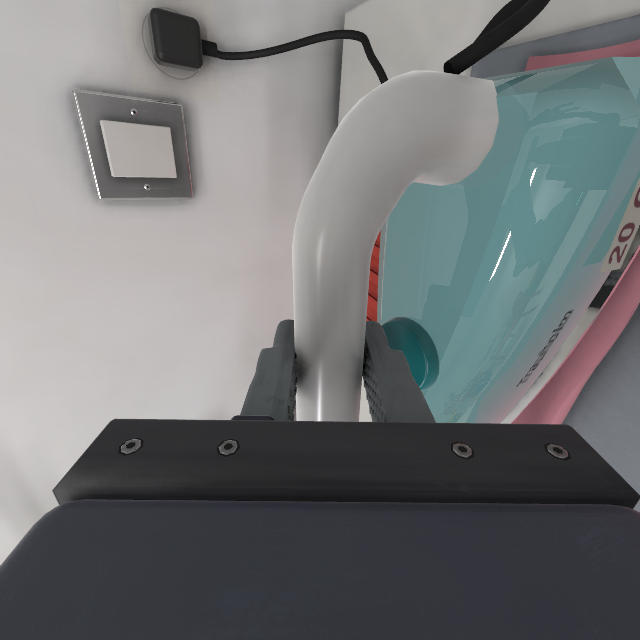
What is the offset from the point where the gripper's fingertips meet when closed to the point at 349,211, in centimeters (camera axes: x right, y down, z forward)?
(0.4, -4.3, -6.6)

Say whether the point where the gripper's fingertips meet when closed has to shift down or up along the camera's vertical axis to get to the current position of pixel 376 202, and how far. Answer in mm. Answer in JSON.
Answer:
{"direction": "up", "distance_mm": 46}

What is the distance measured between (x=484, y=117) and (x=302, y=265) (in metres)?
0.08

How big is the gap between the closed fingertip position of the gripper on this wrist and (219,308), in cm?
28.6

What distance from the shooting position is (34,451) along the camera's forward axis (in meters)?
0.36

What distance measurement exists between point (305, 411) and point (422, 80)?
0.419ft

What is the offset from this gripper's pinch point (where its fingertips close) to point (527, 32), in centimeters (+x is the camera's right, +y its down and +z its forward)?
(13.6, -20.4, 5.1)

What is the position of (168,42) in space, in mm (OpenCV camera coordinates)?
(-128, -234, 267)

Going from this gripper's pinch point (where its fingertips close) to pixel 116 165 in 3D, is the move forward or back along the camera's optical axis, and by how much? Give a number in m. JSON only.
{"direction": "forward", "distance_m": 0.120}

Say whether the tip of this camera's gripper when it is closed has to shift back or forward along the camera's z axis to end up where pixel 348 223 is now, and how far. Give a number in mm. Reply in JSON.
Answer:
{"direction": "back", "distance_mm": 65}

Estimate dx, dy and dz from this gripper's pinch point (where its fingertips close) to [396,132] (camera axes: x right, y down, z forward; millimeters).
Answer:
(18, -65, -69)

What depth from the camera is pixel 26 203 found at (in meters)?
0.28

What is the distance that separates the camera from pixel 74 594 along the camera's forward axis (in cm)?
4.3

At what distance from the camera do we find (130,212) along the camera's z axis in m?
0.32

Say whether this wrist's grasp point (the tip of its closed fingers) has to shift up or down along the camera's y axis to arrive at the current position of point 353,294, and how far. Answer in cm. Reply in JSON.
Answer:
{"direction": "up", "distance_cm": 1.8}

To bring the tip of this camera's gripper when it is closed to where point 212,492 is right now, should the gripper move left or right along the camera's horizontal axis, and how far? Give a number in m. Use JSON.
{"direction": "left", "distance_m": 0.025}

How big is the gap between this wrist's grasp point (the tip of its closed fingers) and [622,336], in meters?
0.19

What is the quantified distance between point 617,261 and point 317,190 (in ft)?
0.42

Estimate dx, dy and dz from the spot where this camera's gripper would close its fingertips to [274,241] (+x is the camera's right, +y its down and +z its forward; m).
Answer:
(-0.065, -0.113, 0.256)

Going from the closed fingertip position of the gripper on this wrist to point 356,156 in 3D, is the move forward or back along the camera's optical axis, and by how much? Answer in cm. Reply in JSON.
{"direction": "back", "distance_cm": 6.8}
